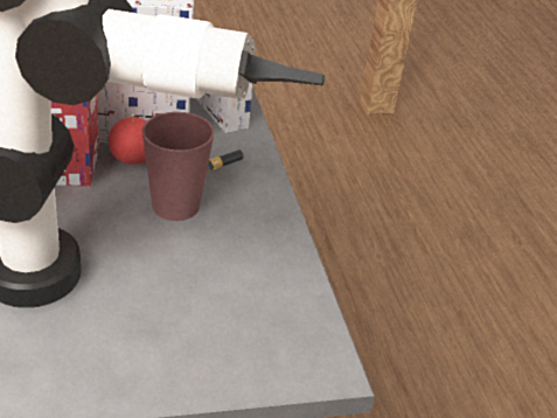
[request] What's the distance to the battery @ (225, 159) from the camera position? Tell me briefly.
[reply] The battery @ (225, 159) appears at a camera distance of 1.118 m.
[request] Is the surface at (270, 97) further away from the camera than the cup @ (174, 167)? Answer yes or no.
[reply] Yes
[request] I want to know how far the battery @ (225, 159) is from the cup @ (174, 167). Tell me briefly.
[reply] The battery @ (225, 159) and the cup @ (174, 167) are 0.164 m apart.
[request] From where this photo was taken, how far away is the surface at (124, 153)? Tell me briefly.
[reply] The camera sees the surface at (124, 153) at a depth of 1.074 m.
